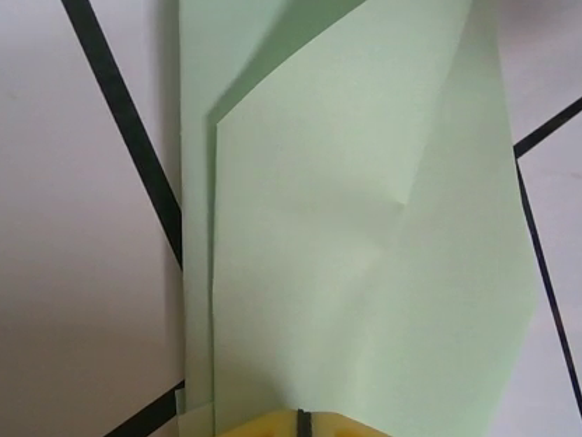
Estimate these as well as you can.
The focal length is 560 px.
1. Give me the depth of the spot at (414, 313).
121 millimetres
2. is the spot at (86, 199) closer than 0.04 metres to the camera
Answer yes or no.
no
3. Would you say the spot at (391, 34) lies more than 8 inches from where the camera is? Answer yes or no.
no
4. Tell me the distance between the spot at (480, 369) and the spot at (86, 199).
103 millimetres
